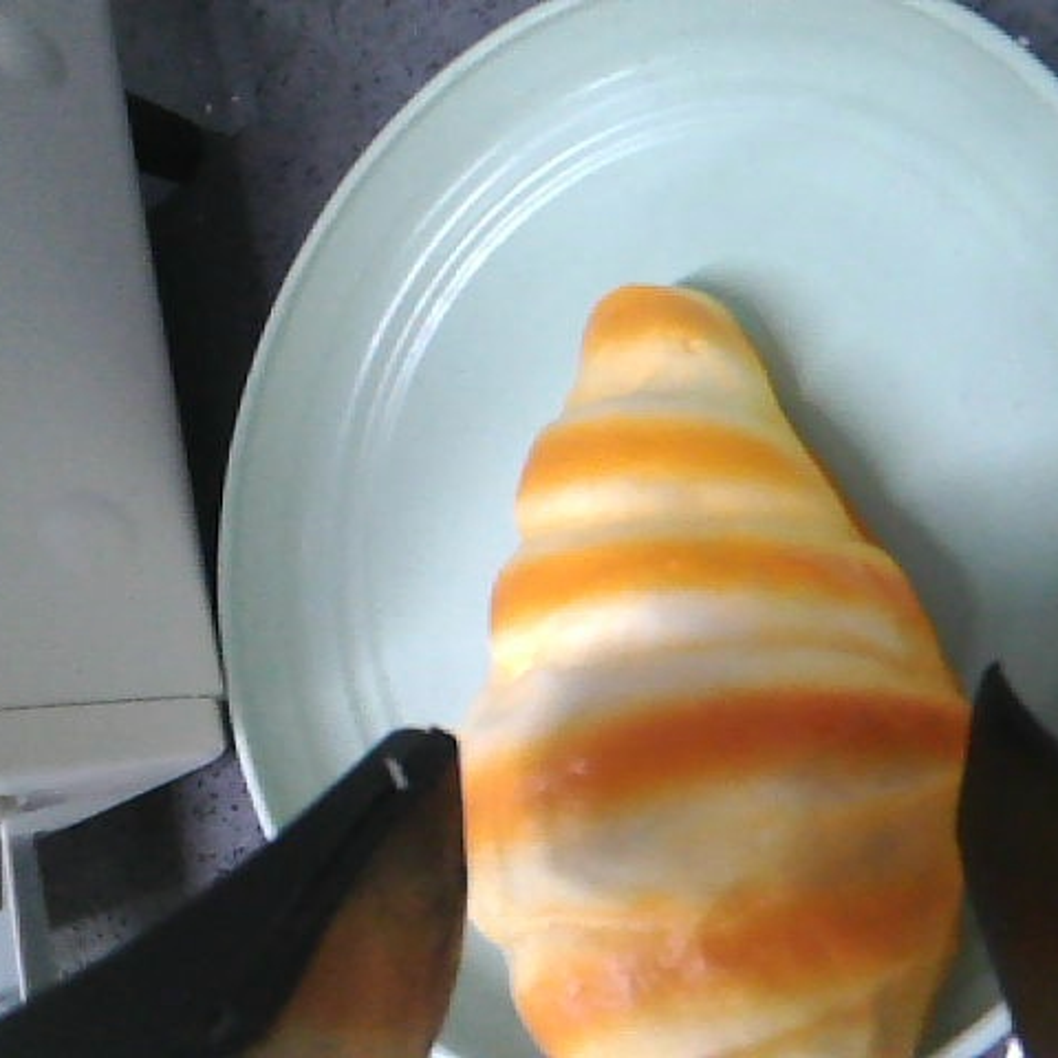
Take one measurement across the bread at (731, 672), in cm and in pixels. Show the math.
Real size ≈ 6.4 cm
Edges: (492, 672), (948, 672)
Size in pixels = 948 − 492 = 456 px
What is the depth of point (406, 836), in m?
0.098
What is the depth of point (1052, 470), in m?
0.167
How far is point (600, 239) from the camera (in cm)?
21.8
